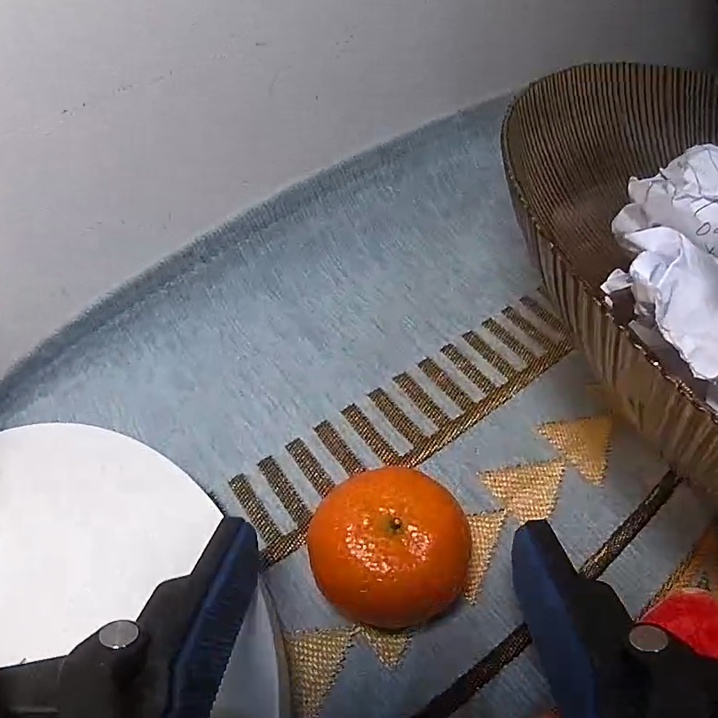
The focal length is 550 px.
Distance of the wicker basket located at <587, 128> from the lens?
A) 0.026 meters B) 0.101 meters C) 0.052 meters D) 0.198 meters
D
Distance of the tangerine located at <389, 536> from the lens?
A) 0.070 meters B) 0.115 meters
B
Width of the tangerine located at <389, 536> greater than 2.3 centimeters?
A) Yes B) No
A
